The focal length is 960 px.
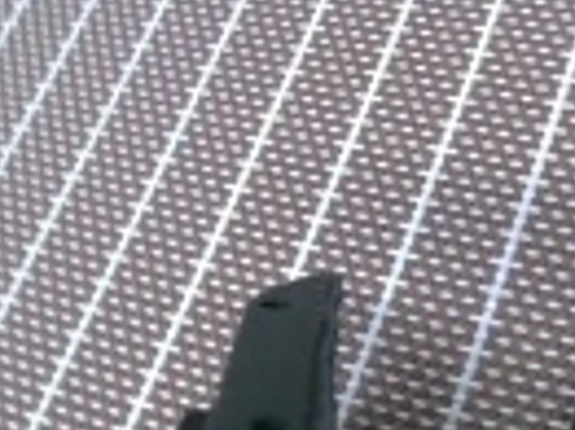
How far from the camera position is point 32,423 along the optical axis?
0.416 feet

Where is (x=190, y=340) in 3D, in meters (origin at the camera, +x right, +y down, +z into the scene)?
(-0.012, 0.016, 0.125)

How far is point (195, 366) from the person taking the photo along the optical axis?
4.46 inches

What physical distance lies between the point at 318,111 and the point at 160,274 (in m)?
0.03

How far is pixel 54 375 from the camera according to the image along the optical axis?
0.13 metres

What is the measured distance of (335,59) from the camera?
0.14 metres

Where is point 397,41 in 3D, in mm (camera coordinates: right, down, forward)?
(16, -25, 140)

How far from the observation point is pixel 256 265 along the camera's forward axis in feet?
0.42

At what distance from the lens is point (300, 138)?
5.38 inches

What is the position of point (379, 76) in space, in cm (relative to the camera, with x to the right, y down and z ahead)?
(1.4, -2.0, 13.8)

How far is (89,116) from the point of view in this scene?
0.15m

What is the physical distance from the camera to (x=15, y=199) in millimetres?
145

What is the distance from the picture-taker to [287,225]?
13.1 cm
